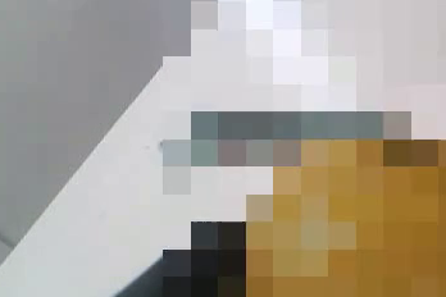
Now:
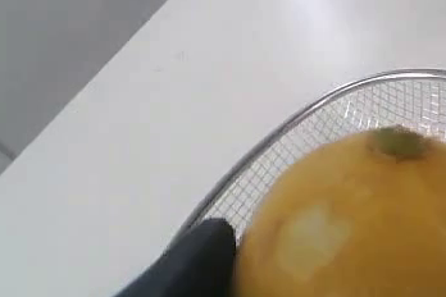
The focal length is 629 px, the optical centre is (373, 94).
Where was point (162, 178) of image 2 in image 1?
[157, 253]
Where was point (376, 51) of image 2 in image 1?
[353, 108]
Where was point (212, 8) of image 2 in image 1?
[195, 81]
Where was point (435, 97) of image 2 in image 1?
hidden
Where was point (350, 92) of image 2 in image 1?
hidden
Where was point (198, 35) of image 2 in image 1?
[183, 108]
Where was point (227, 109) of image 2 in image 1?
[216, 178]
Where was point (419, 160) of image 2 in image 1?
moved
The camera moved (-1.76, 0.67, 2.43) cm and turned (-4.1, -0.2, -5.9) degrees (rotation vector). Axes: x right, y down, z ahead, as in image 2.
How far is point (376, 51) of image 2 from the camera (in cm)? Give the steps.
In image 1: (353, 108)
Lens distortion: small
With the camera's turn undone = (353, 108) rotated by (4.1, 0.2, 5.9) degrees = (356, 61)
Shift in x = 356 - 376 = -20 px
Pixels from centre = 356 - 373 = -17 px
Depth = (focal length · move right - pixels from centre · move ahead) / shift = (629 · (-1.76) - (-17) · 2.43) / (-20) = (-1107.04 - (-41.31)) / (-20) = -1065.73 / (-20) = 53.3 cm
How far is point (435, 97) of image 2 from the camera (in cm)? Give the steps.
In image 1: hidden, so can't triangulate
Depth by eye ≈ 41.6 cm
